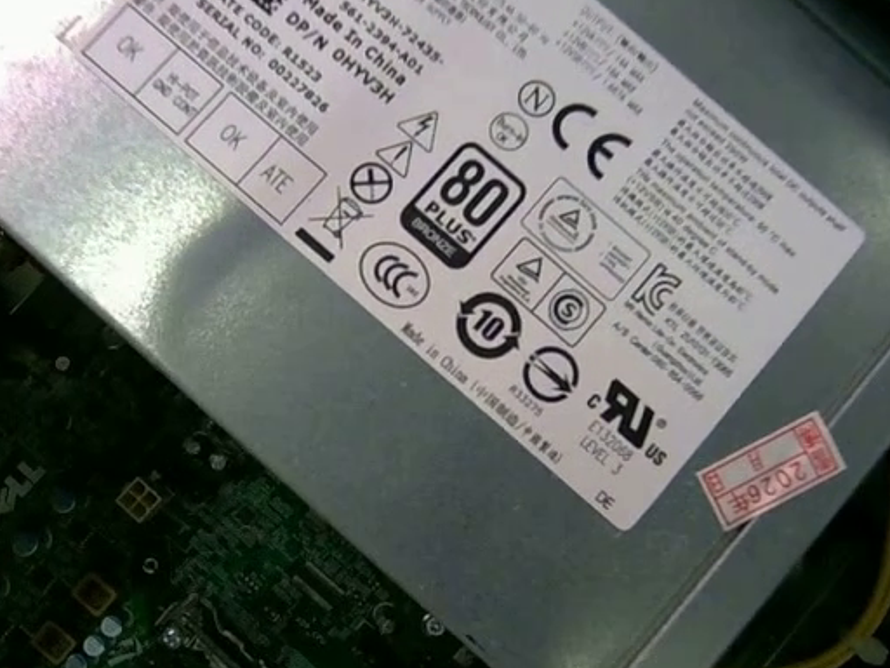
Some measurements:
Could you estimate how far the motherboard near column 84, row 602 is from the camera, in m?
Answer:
Looks like 0.201 m.
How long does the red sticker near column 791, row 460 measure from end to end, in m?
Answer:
I'd guess 0.015 m.
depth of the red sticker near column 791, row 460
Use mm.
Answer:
Close to 73 mm.
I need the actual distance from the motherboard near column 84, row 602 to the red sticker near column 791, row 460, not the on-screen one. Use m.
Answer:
Estimated: 0.188 m.
